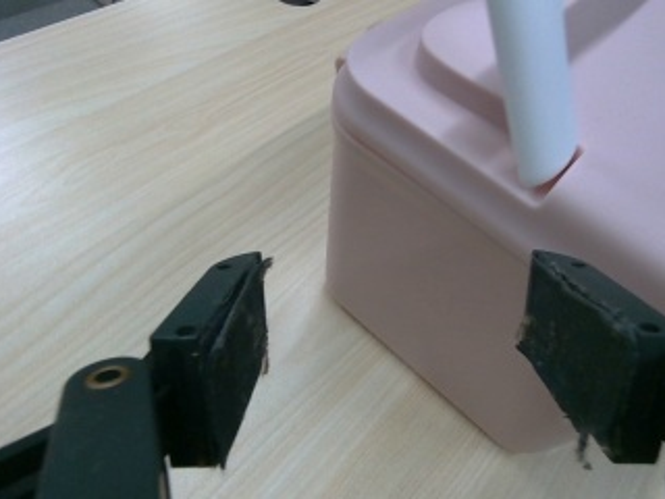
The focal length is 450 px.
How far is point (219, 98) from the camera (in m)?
0.345
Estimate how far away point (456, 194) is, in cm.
13.5
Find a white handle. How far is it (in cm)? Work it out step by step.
Location: (537, 94)
Edges: (503, 99), (571, 91)
Span in pixels = sqrt((571 - 503)^2 + (99 - 91)^2) = 68 px
True span: about 1.7 cm
Depth = focal length * true span / span in pixels = 450 * 1.7 / 68 = 11.2 cm
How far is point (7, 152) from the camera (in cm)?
28.8
